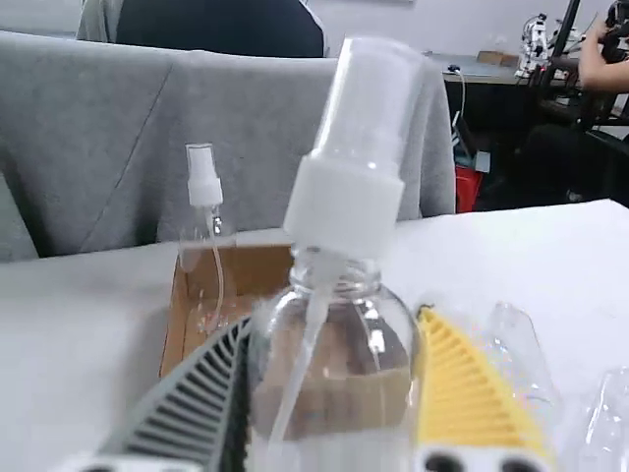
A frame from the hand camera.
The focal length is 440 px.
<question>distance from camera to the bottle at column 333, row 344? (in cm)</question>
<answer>9.5 cm, roughly.</answer>
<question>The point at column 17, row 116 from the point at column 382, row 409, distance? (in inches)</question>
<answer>About 19.3 in, straight-line.</answer>
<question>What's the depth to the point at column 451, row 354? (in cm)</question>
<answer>I'd say 9.9 cm.</answer>
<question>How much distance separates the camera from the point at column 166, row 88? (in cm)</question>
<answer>45.1 cm.</answer>
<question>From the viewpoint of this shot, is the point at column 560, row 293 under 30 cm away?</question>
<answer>no</answer>
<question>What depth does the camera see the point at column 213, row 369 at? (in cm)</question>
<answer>Depth: 9.7 cm.</answer>
